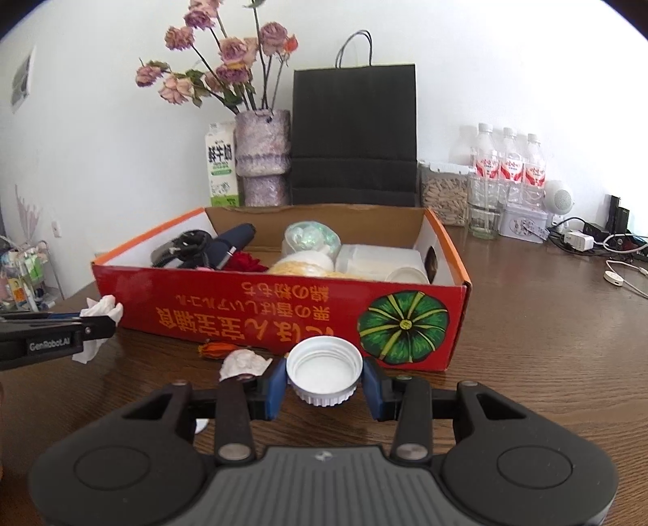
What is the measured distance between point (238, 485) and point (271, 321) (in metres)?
0.166

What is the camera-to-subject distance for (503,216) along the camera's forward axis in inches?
19.61

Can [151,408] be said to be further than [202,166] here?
No

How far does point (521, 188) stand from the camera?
1.742 ft

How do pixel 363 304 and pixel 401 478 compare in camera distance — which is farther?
pixel 363 304

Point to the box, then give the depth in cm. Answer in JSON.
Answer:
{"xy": [283, 311], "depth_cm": 20.2}

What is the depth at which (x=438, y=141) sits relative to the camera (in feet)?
1.918

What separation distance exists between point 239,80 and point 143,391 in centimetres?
56.1

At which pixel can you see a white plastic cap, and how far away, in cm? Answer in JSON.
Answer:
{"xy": [324, 370], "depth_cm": 13.9}

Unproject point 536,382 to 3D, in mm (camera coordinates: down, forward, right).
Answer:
(69, 182, 163)

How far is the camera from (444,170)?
0.510 meters

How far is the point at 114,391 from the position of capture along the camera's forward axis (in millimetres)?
184

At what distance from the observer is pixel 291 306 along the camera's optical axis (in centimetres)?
19.8

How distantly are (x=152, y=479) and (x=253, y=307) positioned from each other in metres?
0.166

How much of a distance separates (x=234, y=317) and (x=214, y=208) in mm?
274

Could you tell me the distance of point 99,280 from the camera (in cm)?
23.4

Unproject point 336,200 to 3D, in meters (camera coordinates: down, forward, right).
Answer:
(-0.187, 0.594, 0.025)

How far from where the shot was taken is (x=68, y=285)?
1213mm
